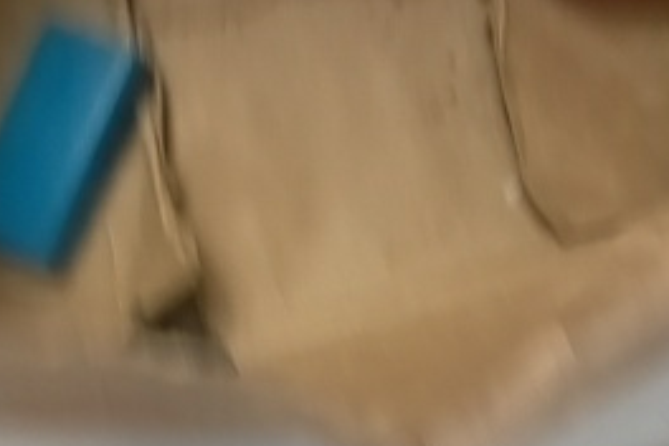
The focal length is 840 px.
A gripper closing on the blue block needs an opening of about three centimetres.
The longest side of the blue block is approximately six centimetres.
